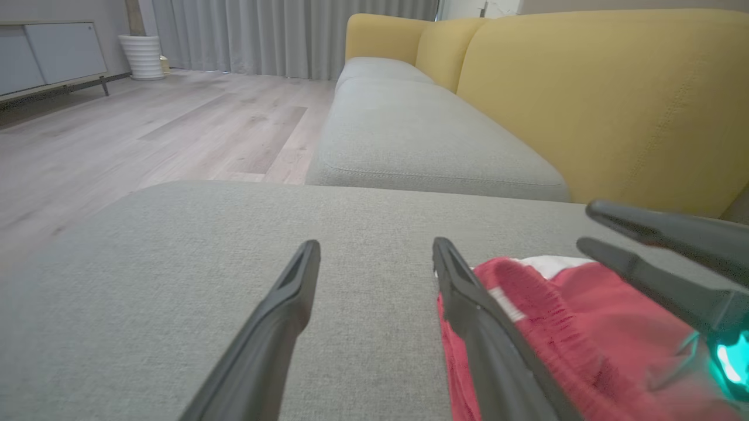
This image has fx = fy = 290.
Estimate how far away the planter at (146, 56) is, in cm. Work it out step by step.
Real span: about 28.2 cm
Edges: (127, 59), (159, 54)
Span in the image = sqrt((159 - 127)^2 + (59 - 54)^2) = 32 px
Depth = focal length * real span / span in the image = 290 * 28.2 / 32 = 255.6 cm
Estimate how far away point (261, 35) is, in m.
3.104
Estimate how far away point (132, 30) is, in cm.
241.2
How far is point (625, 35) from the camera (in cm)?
54.9
